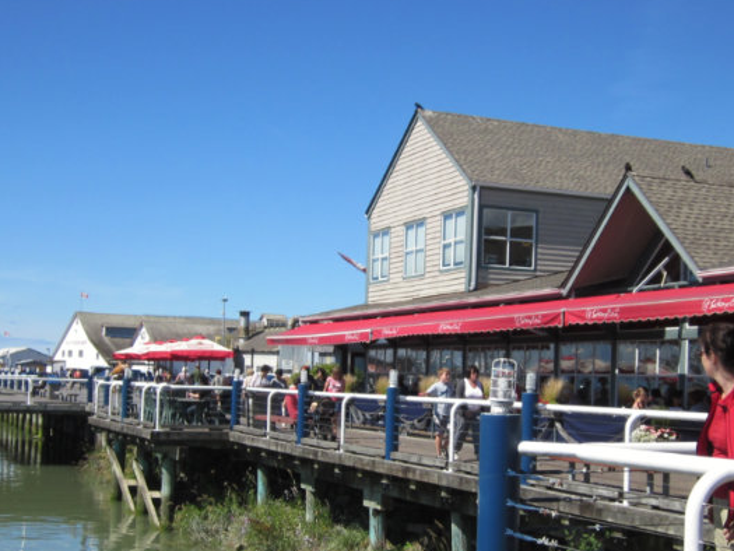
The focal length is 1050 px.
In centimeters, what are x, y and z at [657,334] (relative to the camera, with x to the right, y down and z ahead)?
(465, 95, 1674)

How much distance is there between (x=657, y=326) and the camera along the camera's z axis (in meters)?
16.6

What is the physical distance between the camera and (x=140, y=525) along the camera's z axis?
21.8 meters

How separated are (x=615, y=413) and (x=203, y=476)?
46.4 feet

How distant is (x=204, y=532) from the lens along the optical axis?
19.2m

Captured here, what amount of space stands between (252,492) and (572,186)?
1031cm

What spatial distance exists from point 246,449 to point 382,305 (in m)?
7.62

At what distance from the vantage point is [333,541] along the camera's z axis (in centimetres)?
1590

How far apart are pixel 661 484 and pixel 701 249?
612 centimetres

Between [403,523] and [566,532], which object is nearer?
[566,532]

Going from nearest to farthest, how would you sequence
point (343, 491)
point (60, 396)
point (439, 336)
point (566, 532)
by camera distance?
point (566, 532) → point (343, 491) → point (439, 336) → point (60, 396)

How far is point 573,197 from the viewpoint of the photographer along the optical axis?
958 inches

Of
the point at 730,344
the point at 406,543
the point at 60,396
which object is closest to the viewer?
the point at 730,344

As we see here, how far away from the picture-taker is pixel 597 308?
15.4 meters

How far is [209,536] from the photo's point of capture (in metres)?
18.9

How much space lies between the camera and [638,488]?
10322 millimetres

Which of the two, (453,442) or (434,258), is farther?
(434,258)

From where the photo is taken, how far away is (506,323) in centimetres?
1764

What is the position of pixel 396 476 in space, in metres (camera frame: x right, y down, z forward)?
(0.38, 2.61, 13.55)

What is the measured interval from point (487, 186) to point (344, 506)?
29.6ft

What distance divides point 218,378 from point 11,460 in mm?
10591

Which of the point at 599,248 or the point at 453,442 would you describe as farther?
the point at 599,248

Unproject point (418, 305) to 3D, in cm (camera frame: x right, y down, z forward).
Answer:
(119, 69, 2404)
